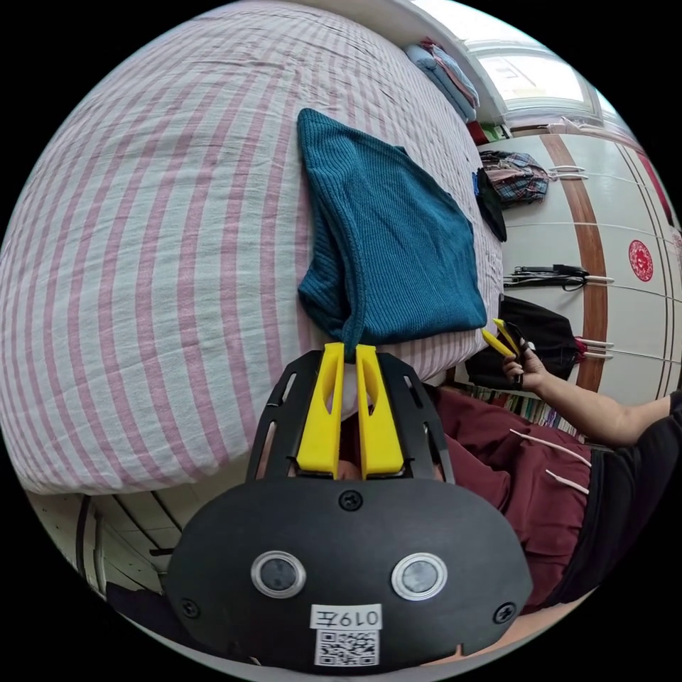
Q1. Who is nearer to the camera, point (496, 416) or point (386, 445)?
A1. Point (386, 445)

Q2. Point (413, 226) vs point (518, 274), which is nearer the lens?
A2. Point (413, 226)

Q3. Point (312, 197) — depth?
A3. Around 18.9cm

Q4. How much further away from here is point (472, 425) than point (219, 235)?
A4. Around 25.1cm

